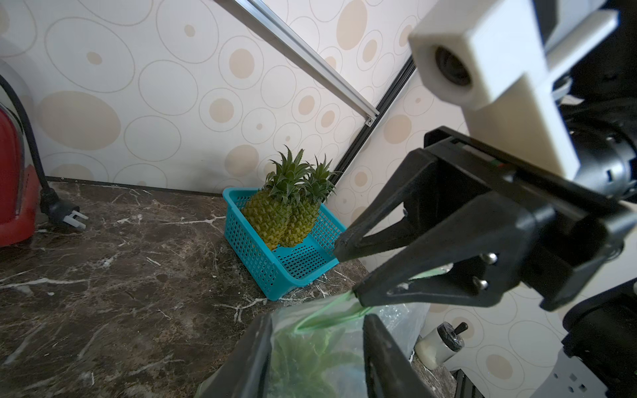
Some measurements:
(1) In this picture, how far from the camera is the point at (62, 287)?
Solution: Depth: 29.4 cm.
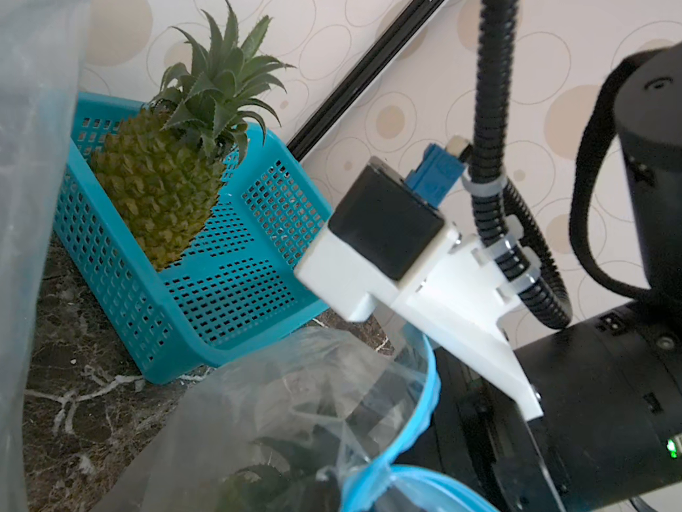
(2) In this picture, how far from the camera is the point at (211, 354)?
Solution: Depth: 31.1 cm.
